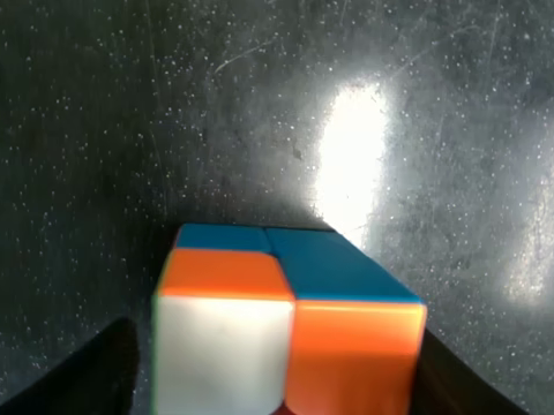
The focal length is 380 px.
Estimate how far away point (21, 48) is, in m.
0.107
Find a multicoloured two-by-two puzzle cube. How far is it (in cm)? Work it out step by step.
Position in the image: (290, 322)
Edge pixels: (154, 319), (425, 319)
Apparent span = 425 − 154 = 271 px
Actual span ≈ 5.3 cm
Depth = focal length × actual span ÷ apparent span = 380 × 5.3 ÷ 271 = 7.4 cm
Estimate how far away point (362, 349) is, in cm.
7.4
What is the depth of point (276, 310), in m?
0.073
